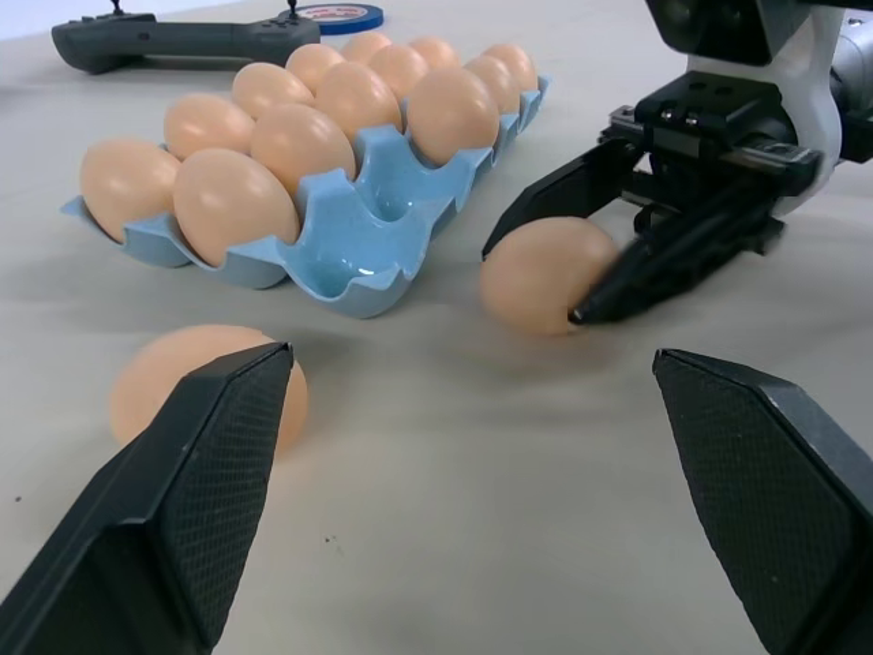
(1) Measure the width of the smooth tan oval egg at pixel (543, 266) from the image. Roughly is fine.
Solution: 3 cm.
